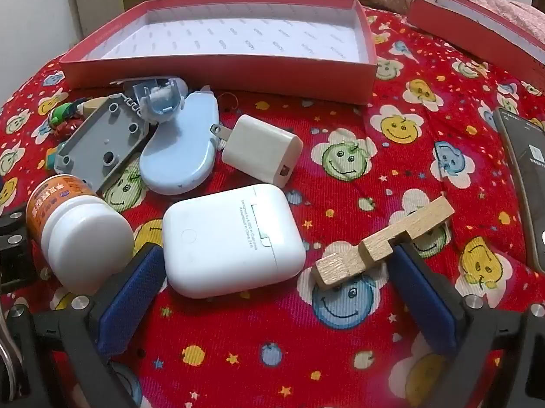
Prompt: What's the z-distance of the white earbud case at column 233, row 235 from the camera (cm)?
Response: 9.4cm from the camera.

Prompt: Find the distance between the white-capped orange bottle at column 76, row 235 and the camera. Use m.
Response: Roughly 0.073m.

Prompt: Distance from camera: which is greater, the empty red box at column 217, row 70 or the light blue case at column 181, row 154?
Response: the empty red box

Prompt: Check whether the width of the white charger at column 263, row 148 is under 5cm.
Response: yes

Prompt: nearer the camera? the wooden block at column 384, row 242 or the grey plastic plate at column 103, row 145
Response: I'd say the wooden block.

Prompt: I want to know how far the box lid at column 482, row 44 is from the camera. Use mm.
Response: About 270mm from the camera.

